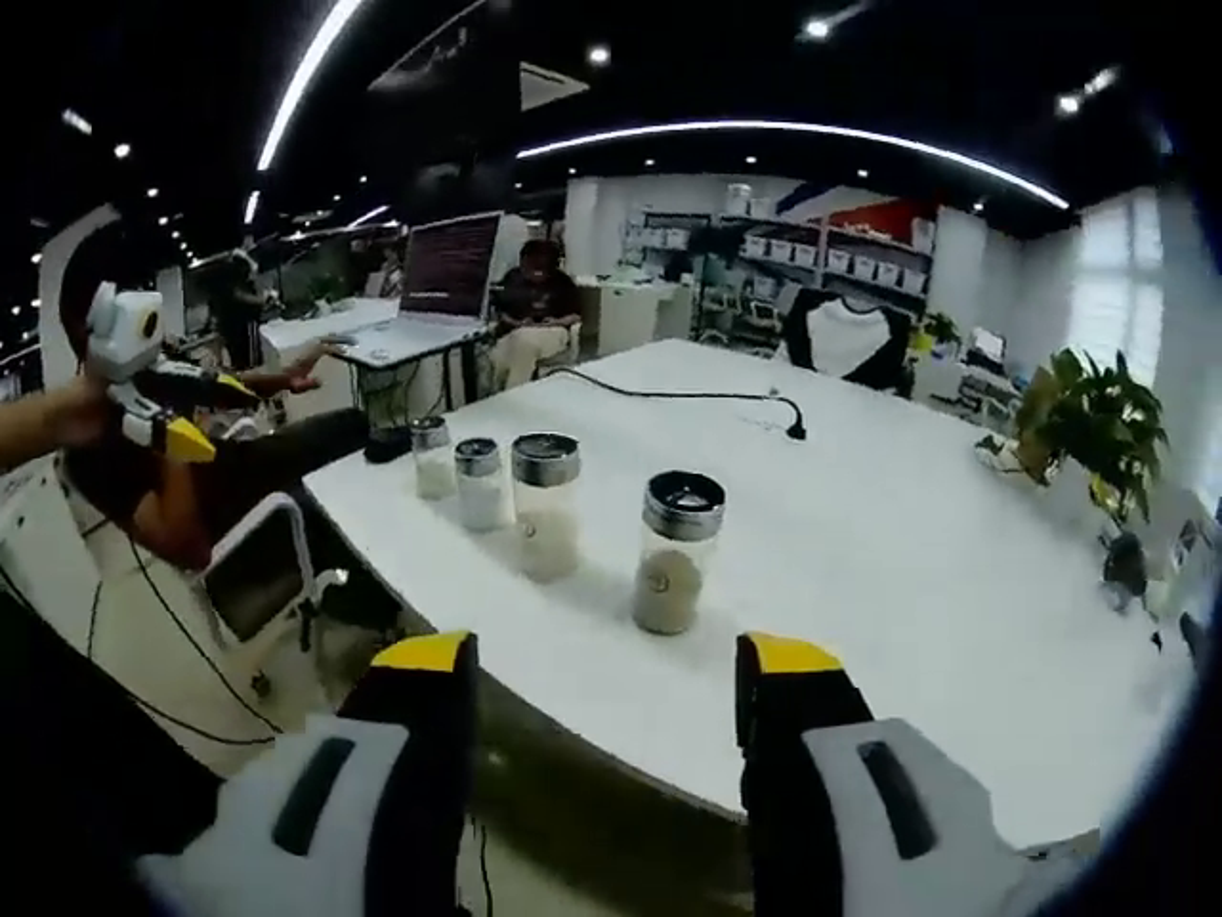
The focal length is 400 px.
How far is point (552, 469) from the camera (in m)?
0.295
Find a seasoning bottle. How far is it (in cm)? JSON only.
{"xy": [684, 501], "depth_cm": 25.0}
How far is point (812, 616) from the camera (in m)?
0.303
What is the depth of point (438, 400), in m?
2.122
